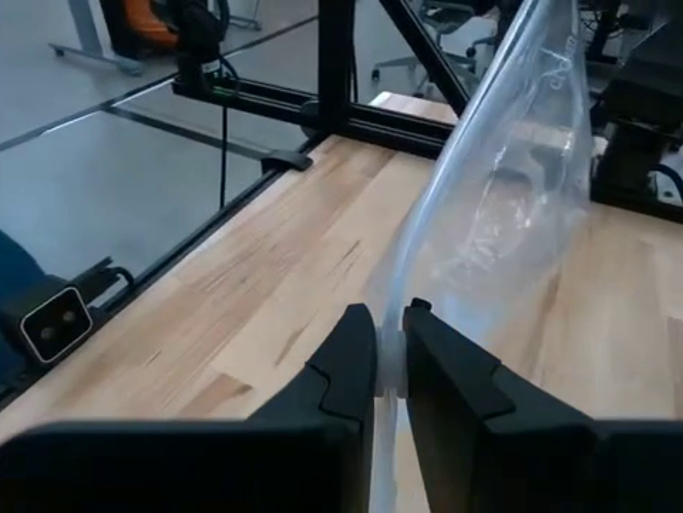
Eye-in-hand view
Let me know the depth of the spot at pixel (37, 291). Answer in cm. 31.6 cm or so.
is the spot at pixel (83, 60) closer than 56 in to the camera no
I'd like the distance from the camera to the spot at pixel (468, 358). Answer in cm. That's 7.7 cm.
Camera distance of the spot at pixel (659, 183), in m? 0.507 m.
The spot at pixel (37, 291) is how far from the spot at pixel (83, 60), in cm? Around 316.8 cm, point to point.
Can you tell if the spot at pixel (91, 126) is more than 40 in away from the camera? yes
